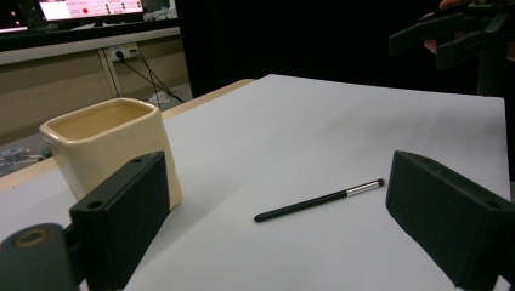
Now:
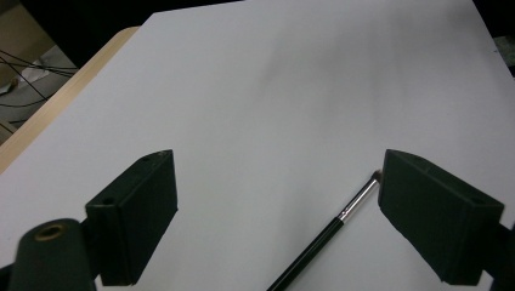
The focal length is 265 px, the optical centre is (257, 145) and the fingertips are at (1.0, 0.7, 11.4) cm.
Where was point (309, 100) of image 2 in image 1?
[355, 141]
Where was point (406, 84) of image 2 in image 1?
[429, 147]
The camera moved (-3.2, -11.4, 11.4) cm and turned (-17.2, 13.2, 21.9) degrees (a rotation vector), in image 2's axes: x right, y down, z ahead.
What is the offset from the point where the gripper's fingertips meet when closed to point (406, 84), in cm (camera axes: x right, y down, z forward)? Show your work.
Same point in image 1: (429, 147)
Lens distortion: small
Corrected for the turn = (429, 147) rotated by (17.2, -13.2, -21.9) degrees = (337, 19)
Shift in x = 337 − 406 = -69 px
Pixels from centre = 337 − 257 = 80 px
Depth = (focal length × move right − pixels from centre × move ahead) ÷ shift = (265 × (-3.2) − 80 × 11.4) ÷ (-69) = (-848 − 912) ÷ (-69) = -1760 ÷ (-69) = 25.5 cm
Right of the camera = (x − centre x) × depth ÷ focal length = (406 − 257) × 25.5 ÷ 265 = 14.3 cm
Down from the camera = (y − centre y) × depth ÷ focal length = (84 − 145) × 25.5 ÷ 265 = -5.9 cm
Offset = (right, down, depth) − fingertips = (14.3, -5.9, 25.5) − (1.0, 0.7, 11.4) = (13.3, -6.6, 14.1) cm
Is that point where the fingertips would close? no
